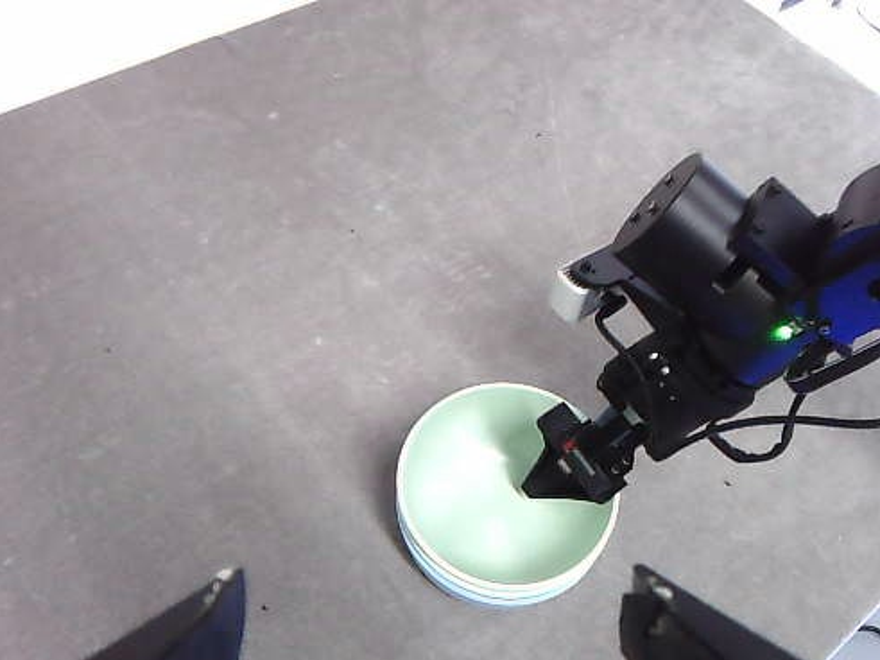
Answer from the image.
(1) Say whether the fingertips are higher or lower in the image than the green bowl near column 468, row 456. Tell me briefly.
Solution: The fingertips are lower in the image.
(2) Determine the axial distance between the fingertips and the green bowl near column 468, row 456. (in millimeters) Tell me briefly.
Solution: 415 millimetres more.
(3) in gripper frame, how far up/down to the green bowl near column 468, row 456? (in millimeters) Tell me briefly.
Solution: The gripper should go 145 millimetres down.
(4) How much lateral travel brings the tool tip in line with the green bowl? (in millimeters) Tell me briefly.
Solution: 23 millimetres to the right, more or less.
